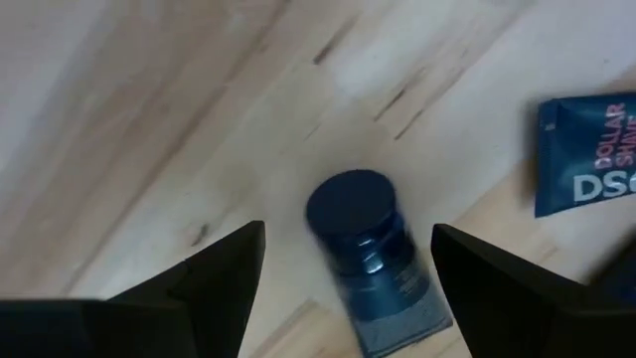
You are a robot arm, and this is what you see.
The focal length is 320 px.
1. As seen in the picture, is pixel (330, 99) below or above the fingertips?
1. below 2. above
2. above
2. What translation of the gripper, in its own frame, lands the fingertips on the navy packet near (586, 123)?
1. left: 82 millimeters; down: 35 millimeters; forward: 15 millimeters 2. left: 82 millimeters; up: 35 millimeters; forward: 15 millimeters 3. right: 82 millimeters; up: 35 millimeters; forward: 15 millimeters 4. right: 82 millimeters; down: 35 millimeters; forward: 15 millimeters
3. right: 82 millimeters; up: 35 millimeters; forward: 15 millimeters
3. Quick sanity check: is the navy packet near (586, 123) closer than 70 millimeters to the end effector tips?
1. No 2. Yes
1. No
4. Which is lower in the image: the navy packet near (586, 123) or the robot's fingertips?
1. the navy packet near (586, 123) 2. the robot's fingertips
2. the robot's fingertips
